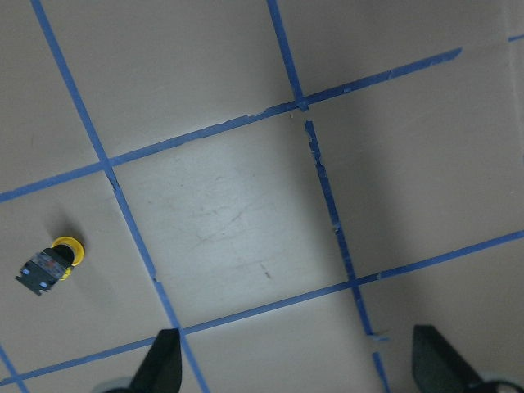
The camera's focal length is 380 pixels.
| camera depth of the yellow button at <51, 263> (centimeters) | 41.5 |
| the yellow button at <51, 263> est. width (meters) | 0.040 |
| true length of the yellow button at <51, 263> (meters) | 0.079 |
